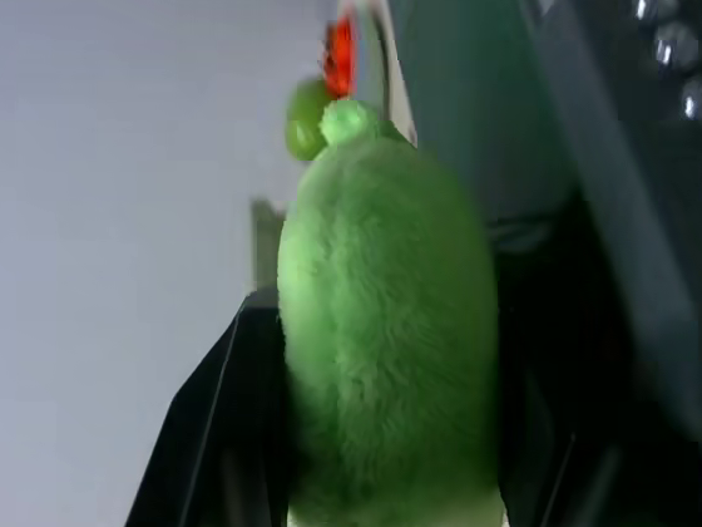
(1) Calculate the distance from the toy seen at [387, 360] to the spot at [418, 264]. (Unit: centimetres) Number only.
Solution: 1.3
(2) How much distance separates the camera from the spot at [336, 280]? (Unit: centimetres) Number only.
Solution: 6.3
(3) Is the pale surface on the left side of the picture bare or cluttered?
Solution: Mostly bare.
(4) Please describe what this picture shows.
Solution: A fuzzy green plush object is seen up close between dark gripper parts, with a smaller green object and a red object behind it and a plain pale surface to the left.
(5) Range to the toy seen at [387, 360]? (Unit: centimetres) Number only.
Solution: 6.3
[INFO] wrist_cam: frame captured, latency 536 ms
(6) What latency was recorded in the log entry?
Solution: 536 ms
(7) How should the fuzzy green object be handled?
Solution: It should be grasped gently, as it appears soft and could be squashed.
(8) How far is the spot at [701, 70] from me, looking through this camera? (Unit: centimetres) Number only.
Solution: 8.1
